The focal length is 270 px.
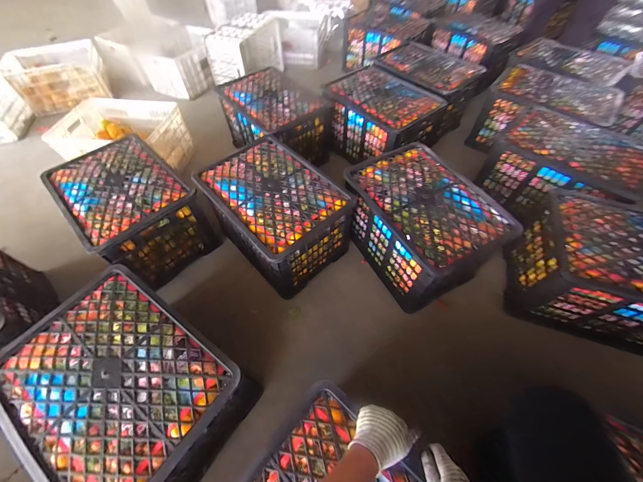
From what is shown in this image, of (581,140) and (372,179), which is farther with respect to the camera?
(581,140)

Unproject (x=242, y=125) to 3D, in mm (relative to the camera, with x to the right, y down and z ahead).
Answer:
(-383, -563, 1315)

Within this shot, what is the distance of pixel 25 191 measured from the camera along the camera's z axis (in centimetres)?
131.5

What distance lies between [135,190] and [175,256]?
0.878 feet

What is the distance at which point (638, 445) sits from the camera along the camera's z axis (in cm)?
51.9

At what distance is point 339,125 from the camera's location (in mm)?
1377

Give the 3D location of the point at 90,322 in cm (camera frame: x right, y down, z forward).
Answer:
(-56.8, 20.1, 66.6)

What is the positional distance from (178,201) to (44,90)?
1668 mm

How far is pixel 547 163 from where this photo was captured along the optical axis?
1.025 m

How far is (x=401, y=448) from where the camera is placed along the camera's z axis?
1.615 feet

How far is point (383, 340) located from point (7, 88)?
2.504m

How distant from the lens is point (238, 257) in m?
1.114

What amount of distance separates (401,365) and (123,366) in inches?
32.61

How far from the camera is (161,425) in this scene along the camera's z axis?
0.546 meters

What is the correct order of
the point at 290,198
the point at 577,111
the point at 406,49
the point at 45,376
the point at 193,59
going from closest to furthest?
the point at 45,376 < the point at 290,198 < the point at 577,111 < the point at 406,49 < the point at 193,59

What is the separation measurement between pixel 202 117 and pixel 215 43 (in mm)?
548

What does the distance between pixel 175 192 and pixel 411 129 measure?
3.313ft

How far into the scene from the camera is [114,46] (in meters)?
1.839

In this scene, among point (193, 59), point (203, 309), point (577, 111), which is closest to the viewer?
point (203, 309)

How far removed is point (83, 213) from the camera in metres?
0.858

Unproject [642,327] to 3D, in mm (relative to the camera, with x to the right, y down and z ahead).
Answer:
(926, 250, 779)

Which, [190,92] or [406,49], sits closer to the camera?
[406,49]

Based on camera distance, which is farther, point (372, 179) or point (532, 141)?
point (532, 141)
